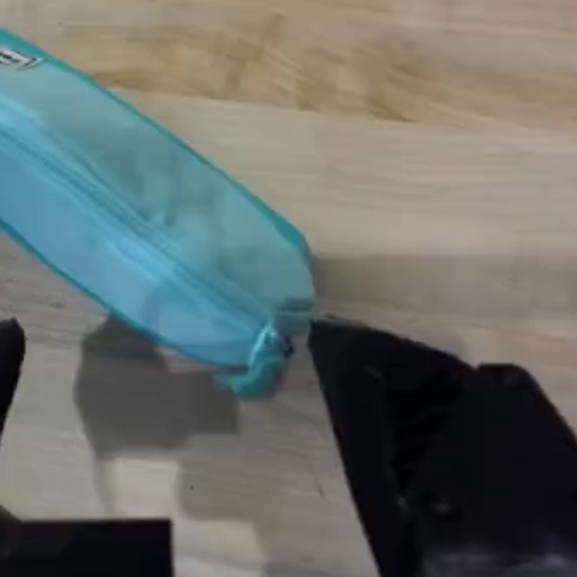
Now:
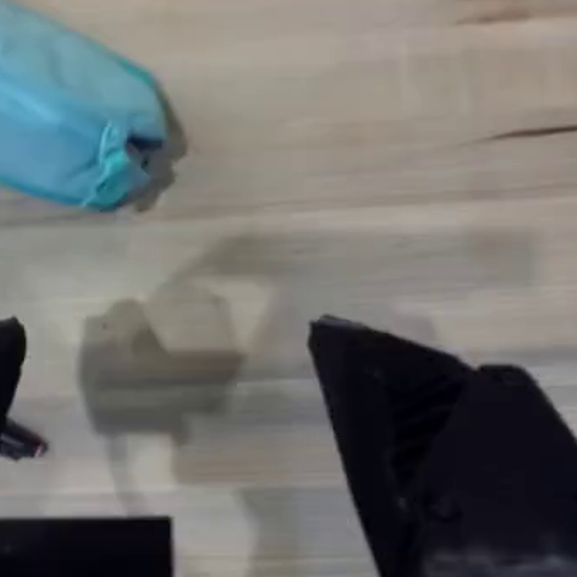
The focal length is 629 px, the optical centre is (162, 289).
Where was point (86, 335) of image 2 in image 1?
[168, 490]
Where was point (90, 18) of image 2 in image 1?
[246, 152]
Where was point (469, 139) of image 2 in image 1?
out of view
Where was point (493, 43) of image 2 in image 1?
out of view
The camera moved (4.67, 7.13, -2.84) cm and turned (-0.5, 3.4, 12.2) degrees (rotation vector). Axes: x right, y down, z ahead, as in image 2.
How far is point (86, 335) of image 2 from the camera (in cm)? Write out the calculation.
In image 1: (168, 490)
Lens distortion: small
Without the rotation = (168, 490) rotated by (0.5, -3.4, -12.2) degrees = (173, 482)
Disparity in y = 482 − 335 = 147 px
Pixels from centre = 482 − 289 = 193 px
Depth = (focal length × move down − pixels from centre × move ahead) ÷ disparity = (629 × 7.13 − 193 × (-2.84)) ÷ 147 = (4484.77 − (-548.12)) ÷ 147 = 5032.89 ÷ 147 = 34.2 cm
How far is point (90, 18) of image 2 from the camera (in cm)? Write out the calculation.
In image 1: (246, 152)
Lens distortion: small
Without the rotation = (246, 152) rotated by (0.5, -3.4, -12.2) degrees = (177, 136)
Disparity in y = 136 − 18 = 118 px
Pixels from centre = 136 − 289 = -153 px
Depth = (focal length × move down − pixels from centre × move ahead) ÷ disparity = (629 × 7.13 − (-153) × (-2.84)) ÷ 118 = (4484.77 − 434.52) ÷ 118 = 4050.25 ÷ 118 = 34.3 cm
